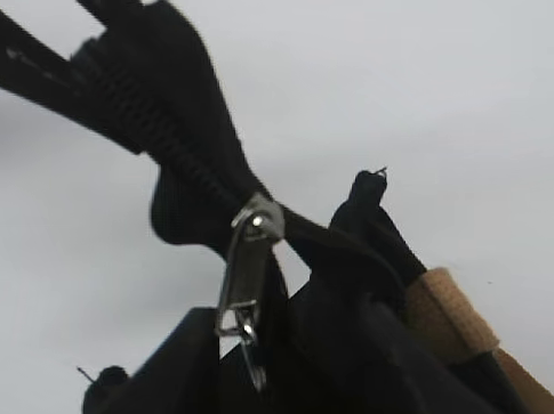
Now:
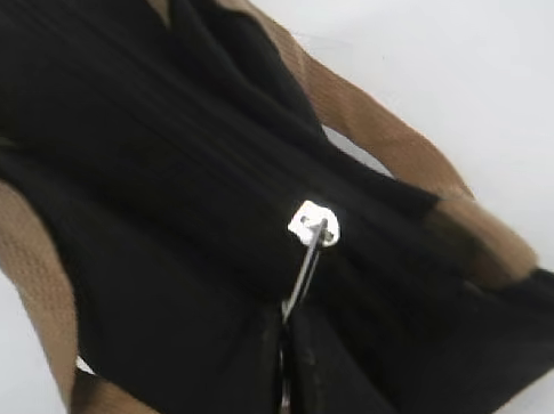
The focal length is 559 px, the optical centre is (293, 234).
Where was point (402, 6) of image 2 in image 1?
[515, 248]
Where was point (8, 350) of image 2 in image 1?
out of view
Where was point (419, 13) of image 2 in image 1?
[531, 257]
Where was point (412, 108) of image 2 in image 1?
[528, 354]
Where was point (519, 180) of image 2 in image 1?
out of view
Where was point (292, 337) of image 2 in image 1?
on the gripper
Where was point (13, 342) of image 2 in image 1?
out of view
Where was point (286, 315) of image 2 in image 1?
on the gripper
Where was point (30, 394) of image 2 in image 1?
out of view
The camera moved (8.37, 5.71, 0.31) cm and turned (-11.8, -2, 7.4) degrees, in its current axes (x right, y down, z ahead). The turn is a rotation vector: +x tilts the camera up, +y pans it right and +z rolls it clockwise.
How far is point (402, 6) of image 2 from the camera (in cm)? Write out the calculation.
Same point in image 1: (515, 248)
Lens distortion: small
With the camera's turn undone = (515, 248) rotated by (11.8, 2, -7.4) degrees = (535, 100)
Disparity in x = 535 - 402 = 133 px
Pixels from centre = 535 - 293 = 242 px
Depth = (focal length · move right - pixels from centre · move ahead) / disparity = (559 · 8.37 - 242 · 0.31) / 133 = (4678.83 - 75.02) / 133 = 4603.81 / 133 = 34.6 cm
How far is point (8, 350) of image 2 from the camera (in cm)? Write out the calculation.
Same point in image 1: out of view, so can't triangulate
Estimated depth ≈ 30.7 cm
